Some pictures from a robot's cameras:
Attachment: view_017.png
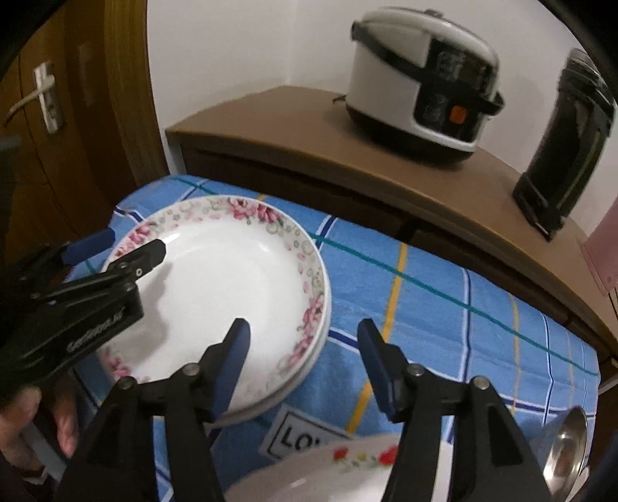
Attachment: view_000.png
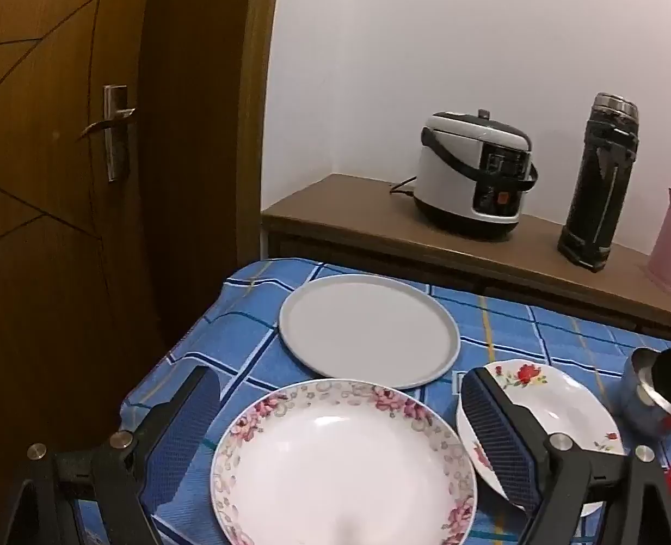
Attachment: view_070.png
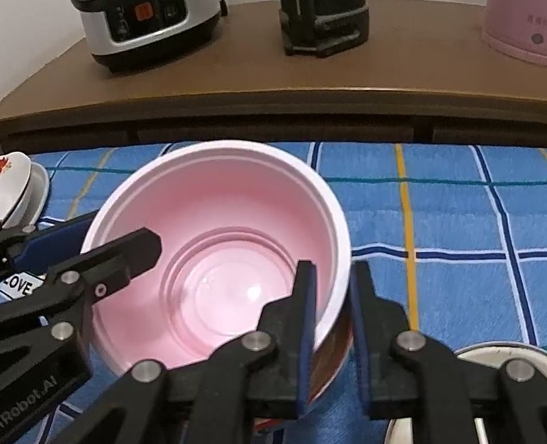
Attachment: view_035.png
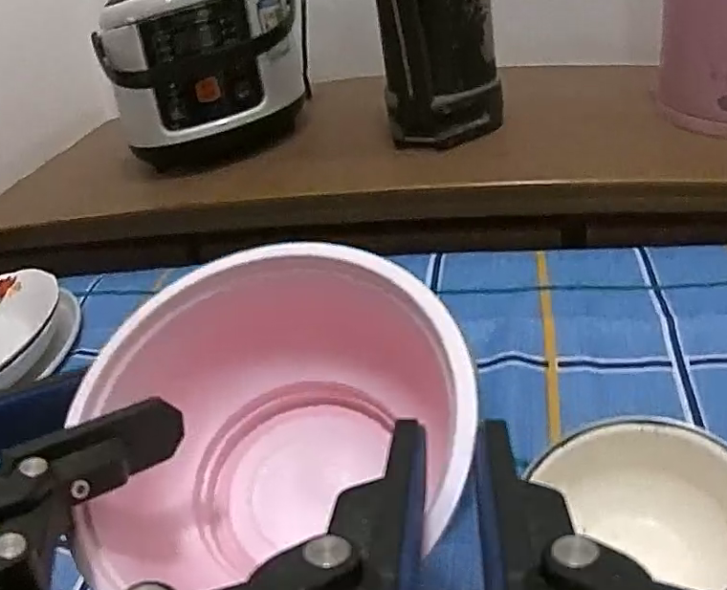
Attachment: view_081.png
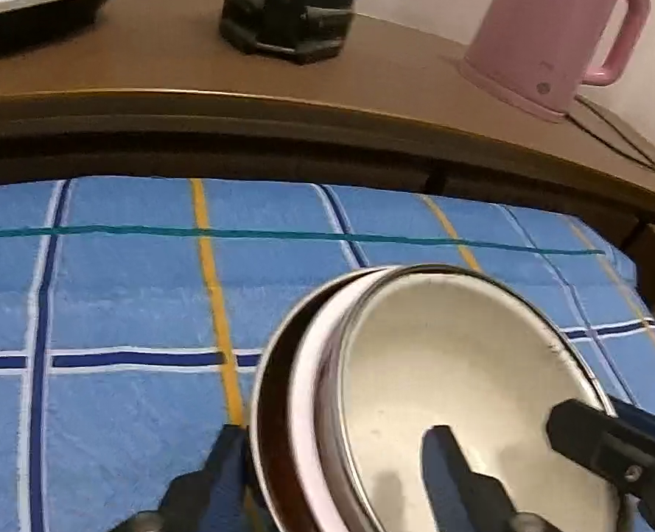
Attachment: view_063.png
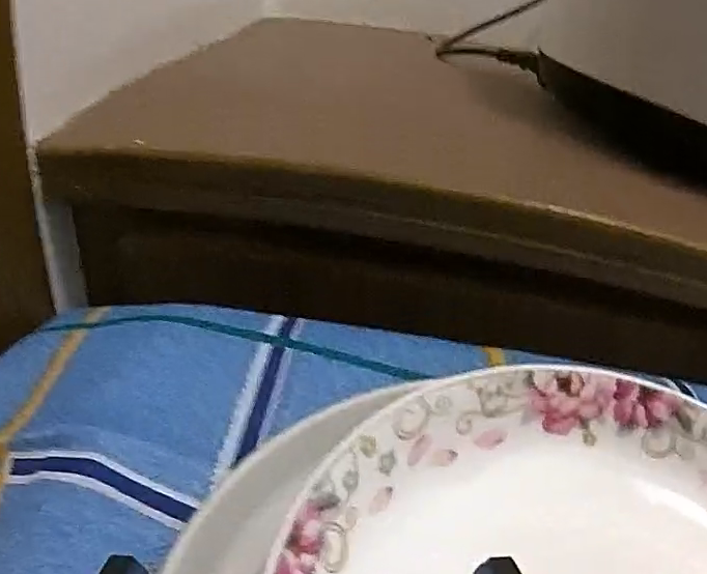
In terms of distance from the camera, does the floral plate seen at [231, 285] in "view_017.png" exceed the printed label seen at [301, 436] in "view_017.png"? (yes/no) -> yes
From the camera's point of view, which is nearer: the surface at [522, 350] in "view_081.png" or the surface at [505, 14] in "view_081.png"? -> The closer one is the surface at [522, 350] in "view_081.png".
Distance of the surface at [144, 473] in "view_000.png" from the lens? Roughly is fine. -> Estimated at 0.06 metres.
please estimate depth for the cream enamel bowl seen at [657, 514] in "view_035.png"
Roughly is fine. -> 0.22 metres, roughly.
